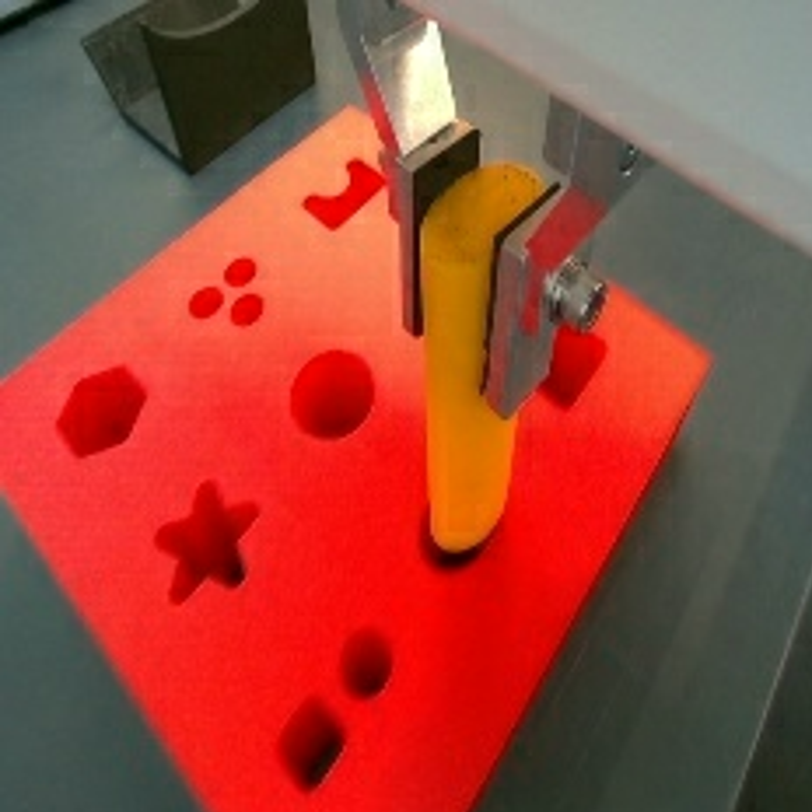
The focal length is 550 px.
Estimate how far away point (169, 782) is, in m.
0.211
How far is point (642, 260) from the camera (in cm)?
33.9
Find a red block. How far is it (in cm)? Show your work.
Position in the image: (218, 463)
Edges: (63, 334), (547, 661)
Size in pixels = √((547 - 63)² + (661 - 334)²) = 584 px
Actual size ≈ 23.1 cm
Distance from the camera = focal length × actual size / size in pixels = 550 × 23.1 / 584 = 21.8 cm
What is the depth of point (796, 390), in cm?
29.8
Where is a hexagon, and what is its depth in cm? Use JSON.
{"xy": [99, 411], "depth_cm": 24.1}
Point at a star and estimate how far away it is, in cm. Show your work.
Position in the image: (204, 547)
Edges: (164, 549), (248, 526)
Size in pixels = √((248 - 164)² + (549 - 526)²) = 87 px
Actual size ≈ 3.1 cm
Distance from the camera = focal length × actual size / size in pixels = 550 × 3.1 / 87 = 19.6 cm
